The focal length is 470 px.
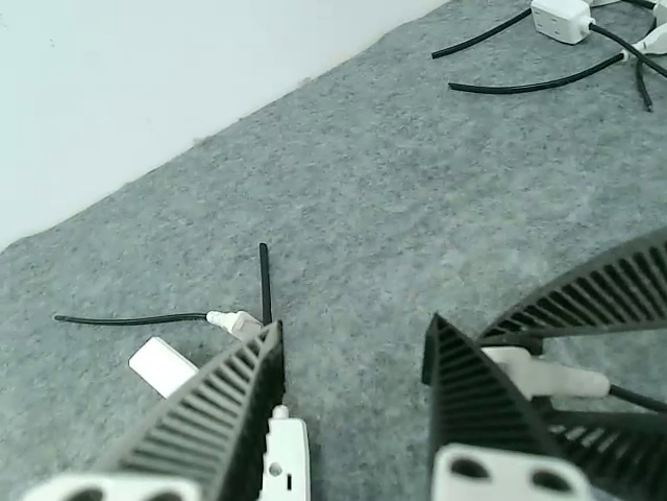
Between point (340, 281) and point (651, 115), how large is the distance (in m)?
0.230

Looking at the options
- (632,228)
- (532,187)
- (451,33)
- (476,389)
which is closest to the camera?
(476,389)

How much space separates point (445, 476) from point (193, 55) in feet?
1.377

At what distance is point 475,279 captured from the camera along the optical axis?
0.261 metres

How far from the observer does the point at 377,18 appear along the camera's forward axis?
1.551 feet

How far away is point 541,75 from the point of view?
1.204 feet

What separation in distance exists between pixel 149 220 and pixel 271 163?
0.111 meters

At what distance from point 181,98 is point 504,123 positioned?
276 mm

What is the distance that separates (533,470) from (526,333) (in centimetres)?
6.1

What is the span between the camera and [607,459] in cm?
10.7

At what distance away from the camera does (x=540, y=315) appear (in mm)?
123

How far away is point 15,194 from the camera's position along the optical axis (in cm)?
39.9

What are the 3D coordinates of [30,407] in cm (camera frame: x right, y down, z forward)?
(-18.5, 9.5, 28.9)

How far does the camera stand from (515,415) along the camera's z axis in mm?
82

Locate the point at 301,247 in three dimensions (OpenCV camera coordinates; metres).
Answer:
(-0.020, -0.003, 0.316)

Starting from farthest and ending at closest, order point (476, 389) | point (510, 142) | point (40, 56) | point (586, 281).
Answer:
1. point (40, 56)
2. point (510, 142)
3. point (586, 281)
4. point (476, 389)

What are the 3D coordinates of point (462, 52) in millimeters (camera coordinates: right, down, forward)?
(117, -179, 423)

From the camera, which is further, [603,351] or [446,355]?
[603,351]

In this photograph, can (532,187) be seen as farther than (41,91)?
No

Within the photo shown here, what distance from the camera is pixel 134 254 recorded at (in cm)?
36.3

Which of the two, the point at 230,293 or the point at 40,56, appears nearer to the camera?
the point at 230,293

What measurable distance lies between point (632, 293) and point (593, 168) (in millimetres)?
216

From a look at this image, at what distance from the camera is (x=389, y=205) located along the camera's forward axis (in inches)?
12.57
